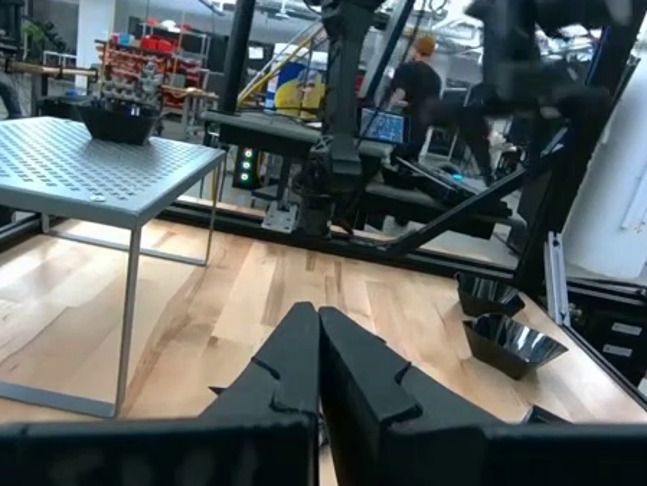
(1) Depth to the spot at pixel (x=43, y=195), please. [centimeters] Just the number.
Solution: 25.6
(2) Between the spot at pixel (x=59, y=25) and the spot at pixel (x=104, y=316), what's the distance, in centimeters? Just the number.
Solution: 344.4
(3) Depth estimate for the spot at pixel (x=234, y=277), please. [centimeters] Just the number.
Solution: 51.9
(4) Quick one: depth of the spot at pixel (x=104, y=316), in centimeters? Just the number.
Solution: 40.0
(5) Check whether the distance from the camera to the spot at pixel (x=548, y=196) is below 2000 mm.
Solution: Yes.
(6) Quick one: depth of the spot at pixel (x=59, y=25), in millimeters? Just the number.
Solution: 3014
